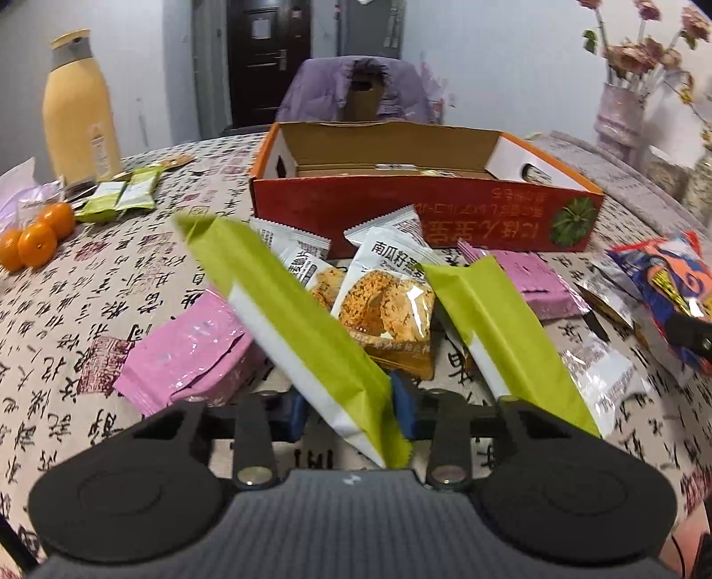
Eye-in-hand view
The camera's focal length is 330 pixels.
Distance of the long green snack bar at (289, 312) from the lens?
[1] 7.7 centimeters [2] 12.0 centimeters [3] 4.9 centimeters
[2]
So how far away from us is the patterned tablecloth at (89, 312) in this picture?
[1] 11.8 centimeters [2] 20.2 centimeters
[2]
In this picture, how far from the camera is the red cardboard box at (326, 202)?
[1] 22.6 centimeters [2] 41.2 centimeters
[1]
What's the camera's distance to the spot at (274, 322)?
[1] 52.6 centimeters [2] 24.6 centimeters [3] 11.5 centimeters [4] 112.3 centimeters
[3]
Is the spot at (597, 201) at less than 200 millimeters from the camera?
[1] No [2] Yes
[1]
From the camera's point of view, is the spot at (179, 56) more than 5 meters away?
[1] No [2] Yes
[1]
